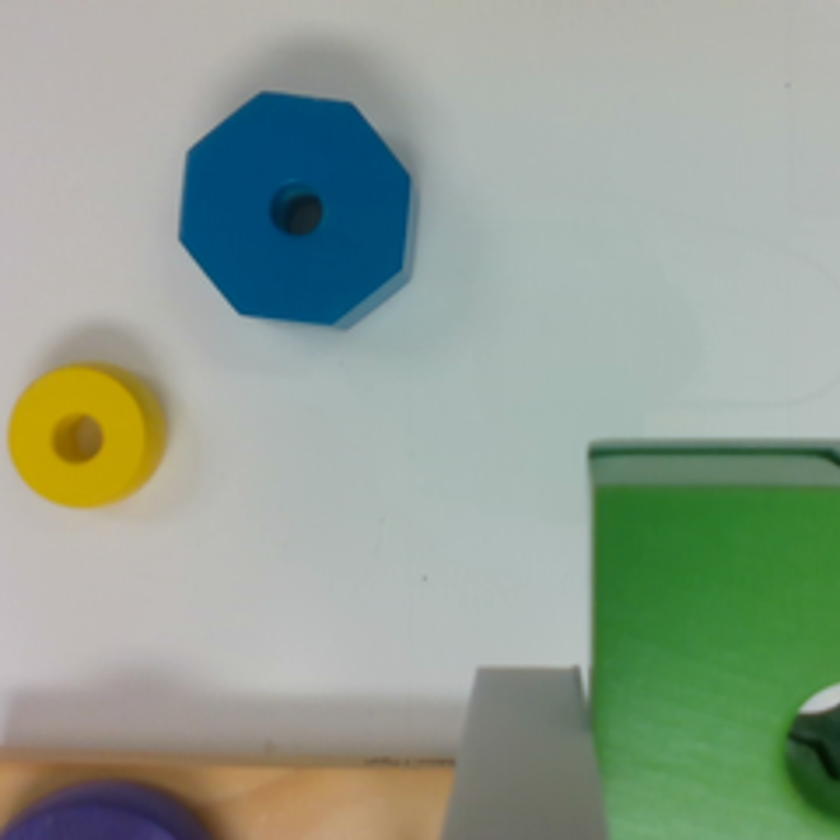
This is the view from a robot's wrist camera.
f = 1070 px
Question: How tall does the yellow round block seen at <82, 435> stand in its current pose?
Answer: It stands 1.8 cm high.

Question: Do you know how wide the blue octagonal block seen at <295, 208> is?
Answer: Looks like 7.2 cm.

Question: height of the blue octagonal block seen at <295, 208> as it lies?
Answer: I'd say 2.8 cm.

